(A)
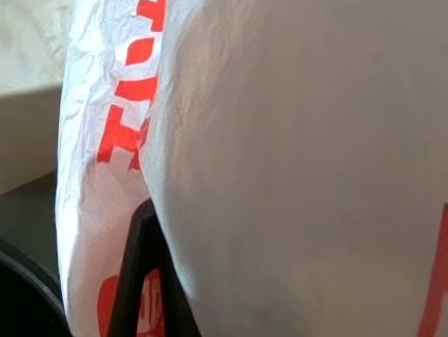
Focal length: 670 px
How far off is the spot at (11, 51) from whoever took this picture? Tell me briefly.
The spot at (11, 51) sits 710 mm from the camera.
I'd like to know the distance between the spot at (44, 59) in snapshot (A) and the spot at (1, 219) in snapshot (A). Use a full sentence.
In the real scene, the spot at (44, 59) in snapshot (A) and the spot at (1, 219) in snapshot (A) are separated by 253 mm, point to point.
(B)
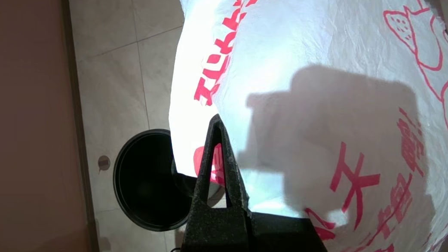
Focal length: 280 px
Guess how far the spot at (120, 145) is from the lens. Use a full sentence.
The z-distance from the camera to the spot at (120, 145) is 1028 mm.
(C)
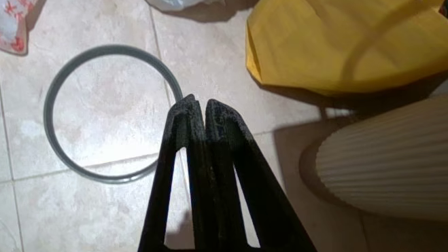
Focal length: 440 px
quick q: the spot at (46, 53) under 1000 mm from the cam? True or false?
True
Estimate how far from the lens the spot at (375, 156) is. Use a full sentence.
In this image, the depth of the spot at (375, 156) is roughly 584 mm.
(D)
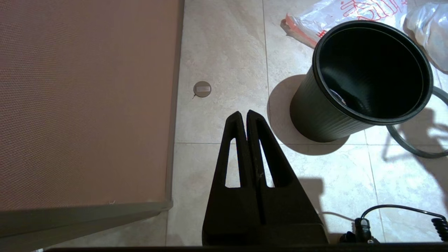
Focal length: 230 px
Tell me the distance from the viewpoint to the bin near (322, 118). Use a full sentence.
Seen from the camera, the bin near (322, 118) lies at a depth of 558 mm.
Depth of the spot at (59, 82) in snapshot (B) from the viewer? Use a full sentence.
Seen from the camera, the spot at (59, 82) in snapshot (B) lies at a depth of 1023 mm.
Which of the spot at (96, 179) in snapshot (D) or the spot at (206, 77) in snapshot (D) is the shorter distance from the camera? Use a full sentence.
Out of the spot at (96, 179) in snapshot (D) and the spot at (206, 77) in snapshot (D), closest to the camera is the spot at (96, 179) in snapshot (D).
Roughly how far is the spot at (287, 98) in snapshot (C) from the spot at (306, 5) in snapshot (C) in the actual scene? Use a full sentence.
A straight line from the spot at (287, 98) in snapshot (C) to the spot at (306, 5) in snapshot (C) would be 244 mm long.
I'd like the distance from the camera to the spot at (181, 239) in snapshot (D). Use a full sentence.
In camera coordinates, the spot at (181, 239) in snapshot (D) has a depth of 643 mm.
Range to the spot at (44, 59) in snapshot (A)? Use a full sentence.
The spot at (44, 59) in snapshot (A) is at a depth of 701 mm.
